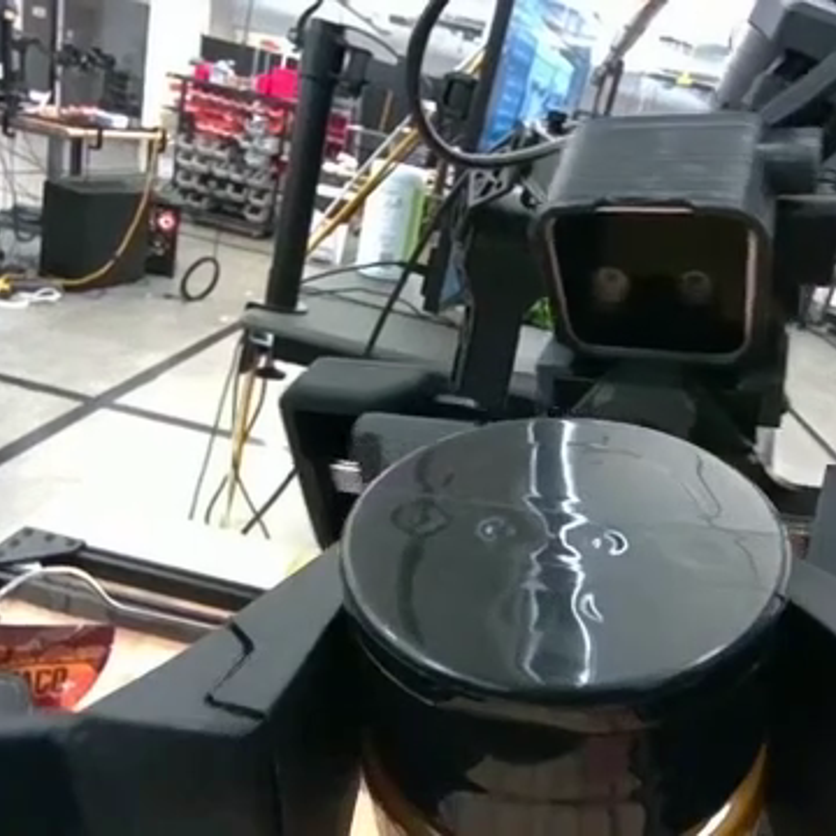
### From this vantage point, how far off is the black lid at (563, 560)?
Around 74 millimeters

